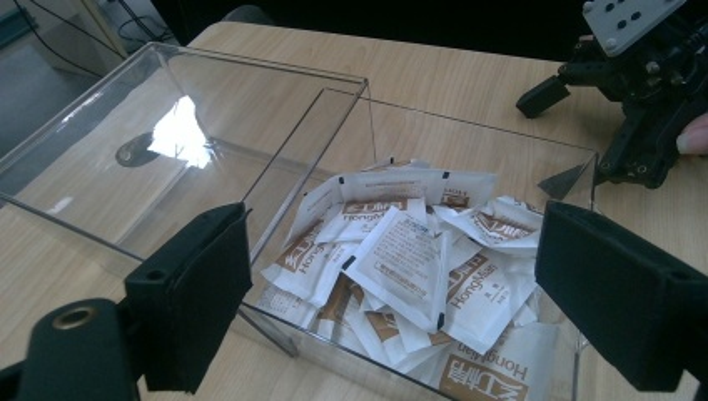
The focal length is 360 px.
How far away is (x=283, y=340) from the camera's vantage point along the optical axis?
0.218 meters

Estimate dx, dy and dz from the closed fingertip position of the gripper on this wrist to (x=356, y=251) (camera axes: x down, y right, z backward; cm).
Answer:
(2.2, -0.8, -9.8)

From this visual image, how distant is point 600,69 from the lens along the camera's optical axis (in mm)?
281

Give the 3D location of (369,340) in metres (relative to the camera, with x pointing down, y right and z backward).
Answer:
(0.076, 0.008, -0.198)

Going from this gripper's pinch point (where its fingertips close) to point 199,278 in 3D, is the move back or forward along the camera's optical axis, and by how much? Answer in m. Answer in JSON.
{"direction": "back", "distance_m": 0.043}

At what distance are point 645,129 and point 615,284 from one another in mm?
229

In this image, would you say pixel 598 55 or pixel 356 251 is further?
pixel 598 55

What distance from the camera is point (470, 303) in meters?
0.185

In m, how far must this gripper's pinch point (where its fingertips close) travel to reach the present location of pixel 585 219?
0.053

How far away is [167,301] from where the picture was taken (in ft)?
0.202

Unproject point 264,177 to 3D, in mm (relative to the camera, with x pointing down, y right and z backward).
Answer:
(-12, -48, -194)

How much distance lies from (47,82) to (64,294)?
5.875 feet

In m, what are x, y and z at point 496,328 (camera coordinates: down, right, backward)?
(0.061, 0.068, -0.173)

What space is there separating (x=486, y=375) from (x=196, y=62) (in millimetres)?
285

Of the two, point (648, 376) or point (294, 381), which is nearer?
point (648, 376)

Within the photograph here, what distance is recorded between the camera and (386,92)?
0.387 m

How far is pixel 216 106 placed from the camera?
318mm

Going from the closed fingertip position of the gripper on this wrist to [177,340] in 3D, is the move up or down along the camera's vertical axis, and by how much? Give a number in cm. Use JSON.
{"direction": "down", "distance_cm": 1.7}

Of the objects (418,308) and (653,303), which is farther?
(418,308)

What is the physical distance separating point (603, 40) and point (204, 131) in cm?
33.9

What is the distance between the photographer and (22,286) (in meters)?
0.296

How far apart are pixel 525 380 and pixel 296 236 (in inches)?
5.77

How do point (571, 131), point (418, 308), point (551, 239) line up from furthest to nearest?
point (571, 131) > point (418, 308) > point (551, 239)

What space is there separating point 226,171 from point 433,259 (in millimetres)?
238

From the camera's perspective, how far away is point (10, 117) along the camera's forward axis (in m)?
1.446

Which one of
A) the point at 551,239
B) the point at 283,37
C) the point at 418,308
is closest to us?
the point at 551,239

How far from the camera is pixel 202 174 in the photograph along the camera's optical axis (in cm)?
34.6
